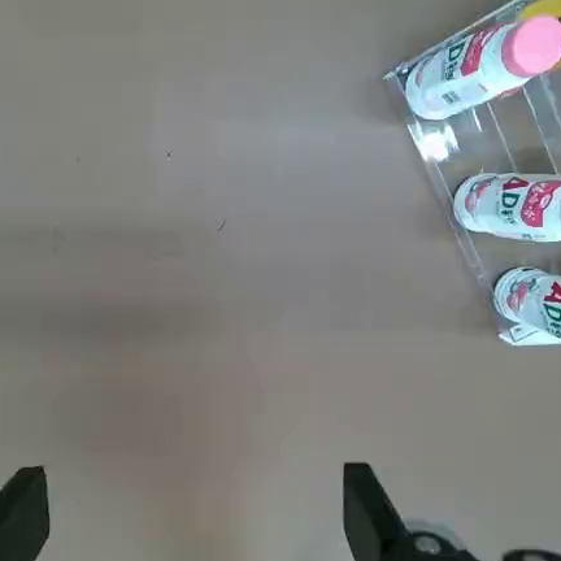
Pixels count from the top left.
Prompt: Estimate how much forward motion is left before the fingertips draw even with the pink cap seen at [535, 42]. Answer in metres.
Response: 0.230 meters

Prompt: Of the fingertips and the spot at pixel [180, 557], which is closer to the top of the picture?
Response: the fingertips

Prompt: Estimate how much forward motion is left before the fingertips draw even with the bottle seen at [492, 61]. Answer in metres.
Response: 0.256 meters

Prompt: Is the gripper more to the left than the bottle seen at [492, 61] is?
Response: yes

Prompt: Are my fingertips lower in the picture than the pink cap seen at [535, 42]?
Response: yes

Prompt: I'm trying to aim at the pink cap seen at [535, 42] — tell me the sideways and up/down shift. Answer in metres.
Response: 0.229 meters right, then 0.209 meters up

